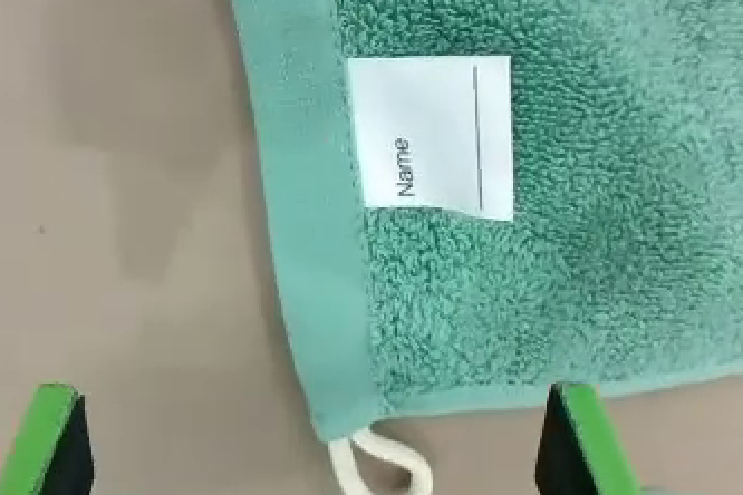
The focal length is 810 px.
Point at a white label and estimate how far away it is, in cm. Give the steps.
Position in the image: (429, 114)
Endpoints: (355, 138), (512, 138)
Size in the image = 512 − 355 = 157 px
Real size ≈ 3.1 cm
Depth = focal length × real size / size in the image = 810 × 3.1 / 157 = 16.0 cm
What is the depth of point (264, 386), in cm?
18.0
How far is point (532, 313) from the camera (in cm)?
17.1
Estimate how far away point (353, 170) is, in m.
0.159
